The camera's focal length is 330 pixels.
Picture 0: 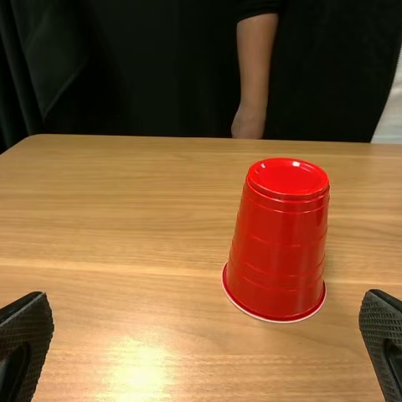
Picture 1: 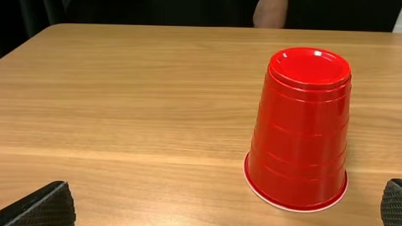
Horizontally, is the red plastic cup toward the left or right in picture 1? right
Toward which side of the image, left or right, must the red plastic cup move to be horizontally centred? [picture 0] left
